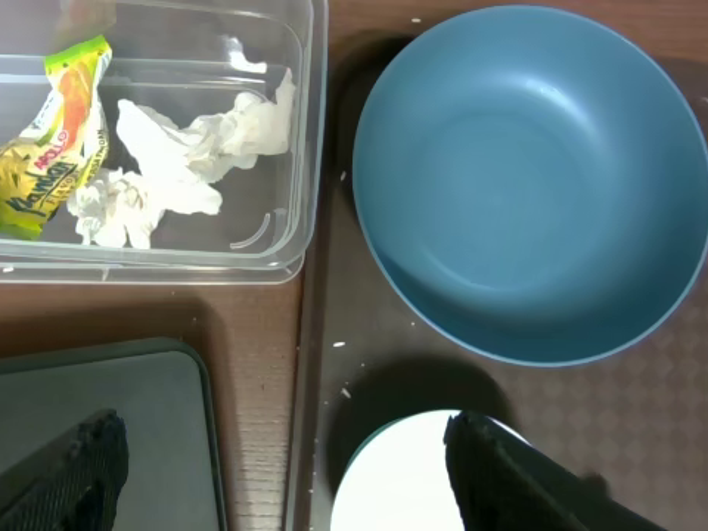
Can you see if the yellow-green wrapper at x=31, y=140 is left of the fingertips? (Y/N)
Y.
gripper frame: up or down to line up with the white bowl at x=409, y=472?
down
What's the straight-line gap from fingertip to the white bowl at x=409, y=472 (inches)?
8.4
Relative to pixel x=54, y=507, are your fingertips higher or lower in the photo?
Higher.
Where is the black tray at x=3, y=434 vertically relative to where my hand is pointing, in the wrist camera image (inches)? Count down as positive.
5.4
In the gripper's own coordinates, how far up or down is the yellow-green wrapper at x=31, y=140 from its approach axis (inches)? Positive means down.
-0.7
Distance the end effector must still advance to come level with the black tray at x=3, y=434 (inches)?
5.2
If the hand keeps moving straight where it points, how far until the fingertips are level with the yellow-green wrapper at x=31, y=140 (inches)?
7.7
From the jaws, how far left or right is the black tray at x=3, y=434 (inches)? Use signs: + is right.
-6.4
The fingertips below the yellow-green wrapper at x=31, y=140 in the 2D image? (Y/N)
Y.
